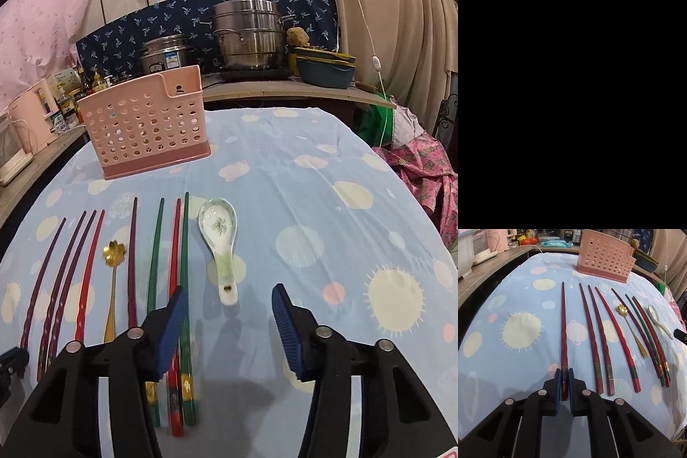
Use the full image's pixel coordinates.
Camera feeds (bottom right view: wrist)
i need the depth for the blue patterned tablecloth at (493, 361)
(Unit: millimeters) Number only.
116

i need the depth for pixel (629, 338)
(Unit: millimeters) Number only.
173

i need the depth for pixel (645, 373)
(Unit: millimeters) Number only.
142

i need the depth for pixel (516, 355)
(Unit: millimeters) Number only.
127

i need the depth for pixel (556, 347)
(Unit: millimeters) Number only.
142

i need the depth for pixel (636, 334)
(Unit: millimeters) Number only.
182

